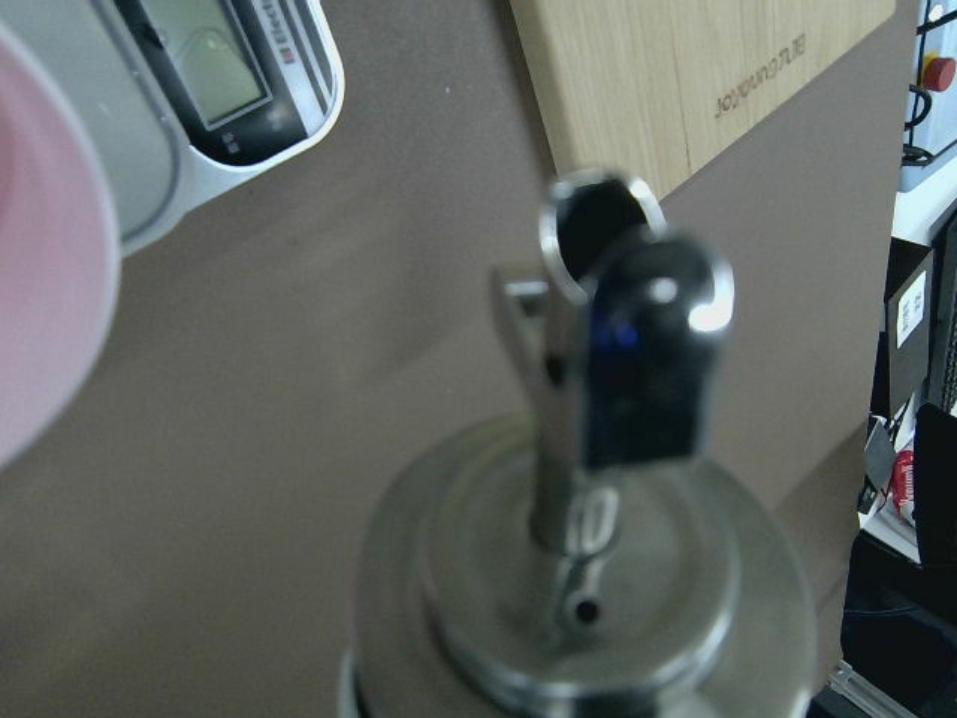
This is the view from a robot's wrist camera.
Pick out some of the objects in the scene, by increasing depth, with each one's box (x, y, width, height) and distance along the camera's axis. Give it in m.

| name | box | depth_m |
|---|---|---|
| pink cup | [0, 24, 120, 443] | 0.105 |
| metal pump dispenser bottle | [339, 172, 476, 546] | 0.129 |
| white digital kitchen scale | [0, 0, 344, 253] | 0.185 |
| wooden cutting board | [511, 0, 383, 196] | 0.296 |
| black box | [872, 239, 61, 180] | 0.793 |

